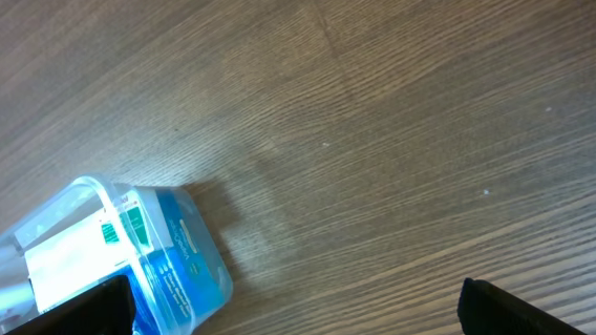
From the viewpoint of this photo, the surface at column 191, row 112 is 31.1 centimetres away.
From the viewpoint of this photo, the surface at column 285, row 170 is 28.2 centimetres away.
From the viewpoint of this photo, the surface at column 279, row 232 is 28.4 centimetres away.
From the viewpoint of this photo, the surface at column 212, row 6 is 30.6 centimetres away.
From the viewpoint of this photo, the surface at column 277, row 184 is 28.4 centimetres away.
